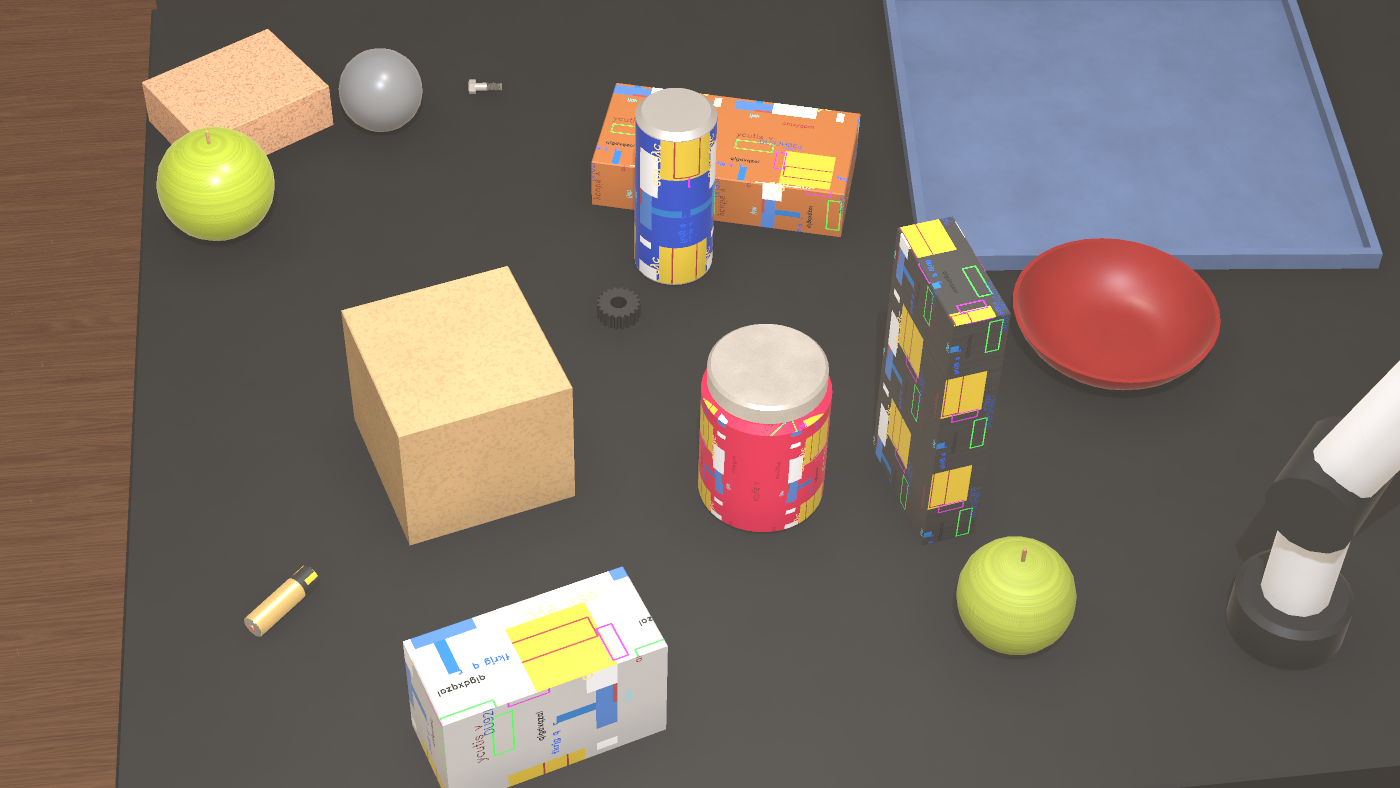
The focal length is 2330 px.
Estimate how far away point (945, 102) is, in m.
1.716
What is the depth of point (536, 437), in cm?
139.4
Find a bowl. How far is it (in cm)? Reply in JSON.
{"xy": [1115, 313], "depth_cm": 156.5}
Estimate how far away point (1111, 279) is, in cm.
157.4
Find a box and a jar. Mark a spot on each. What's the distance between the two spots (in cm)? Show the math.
Box: at (538, 683), depth ≈ 125.0 cm
Jar: at (764, 427), depth ≈ 136.0 cm
Offset across the image ≈ 18.4 cm
Depth offset = 136.0 - 125.0 = 11.0 cm
Distance = sqrt(offset across the image^2 + depth offset^2) = sqrt(18.4^2 + 11.0^2) = 21.4 cm
